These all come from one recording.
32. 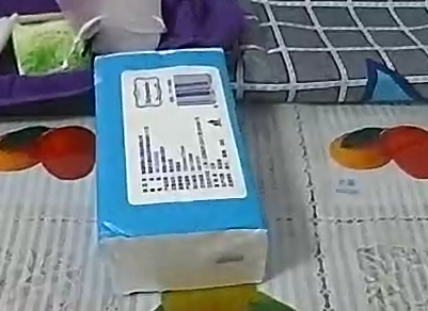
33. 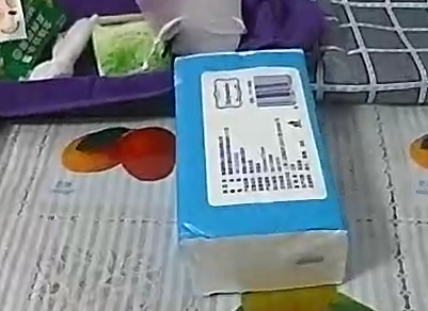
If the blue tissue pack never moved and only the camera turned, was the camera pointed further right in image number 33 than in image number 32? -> no
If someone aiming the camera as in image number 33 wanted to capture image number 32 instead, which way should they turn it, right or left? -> right
